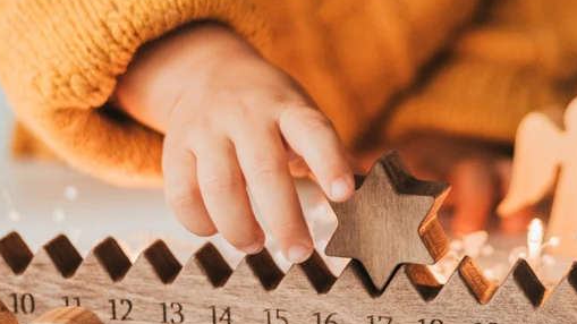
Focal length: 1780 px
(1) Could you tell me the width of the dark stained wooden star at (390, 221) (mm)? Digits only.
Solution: 42
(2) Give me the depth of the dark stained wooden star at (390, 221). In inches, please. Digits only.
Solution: 27.4
